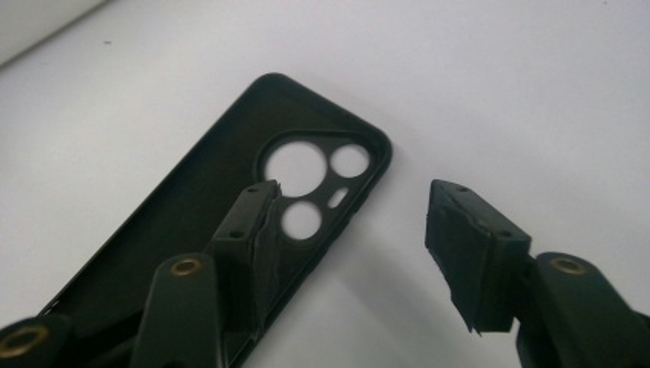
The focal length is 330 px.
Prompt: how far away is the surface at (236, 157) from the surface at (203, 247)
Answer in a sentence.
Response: They're about 4.6 cm apart.

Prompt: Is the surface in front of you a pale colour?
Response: Yes, it is.

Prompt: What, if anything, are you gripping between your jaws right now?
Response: Nothing, the jaws are open.

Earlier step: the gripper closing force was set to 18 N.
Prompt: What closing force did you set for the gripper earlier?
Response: 18 N

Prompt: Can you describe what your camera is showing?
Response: A black phone case with camera cutouts lies on a white surface, with the open dark jaws of the gripper in front of it.

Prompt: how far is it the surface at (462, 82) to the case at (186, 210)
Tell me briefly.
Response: roughly 14.9 cm

